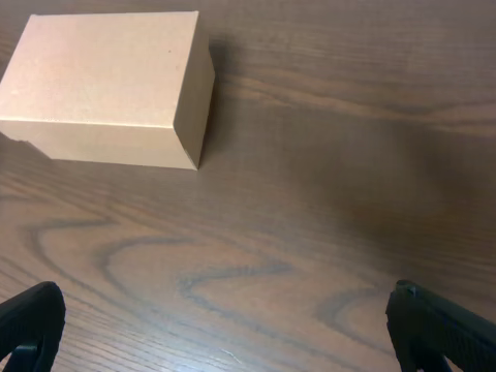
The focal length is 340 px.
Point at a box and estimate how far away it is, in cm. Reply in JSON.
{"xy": [102, 98], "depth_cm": 30.5}
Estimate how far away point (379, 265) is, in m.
0.32
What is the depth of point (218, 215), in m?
0.36
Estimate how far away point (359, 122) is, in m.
0.37
